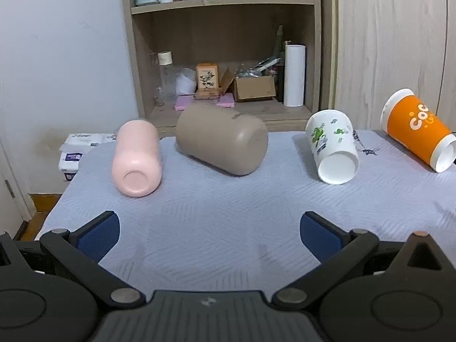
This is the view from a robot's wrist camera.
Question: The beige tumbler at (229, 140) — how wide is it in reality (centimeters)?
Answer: 7.4 centimeters

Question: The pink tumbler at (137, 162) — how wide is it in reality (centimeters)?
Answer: 5.4 centimeters

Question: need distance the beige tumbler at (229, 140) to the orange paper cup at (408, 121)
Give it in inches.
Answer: 11.4 inches

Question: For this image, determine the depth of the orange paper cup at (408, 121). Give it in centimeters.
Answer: 35.5 centimeters

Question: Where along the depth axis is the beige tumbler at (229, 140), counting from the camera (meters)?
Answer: 0.326 meters

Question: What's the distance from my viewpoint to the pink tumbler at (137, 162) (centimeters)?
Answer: 30.6 centimeters

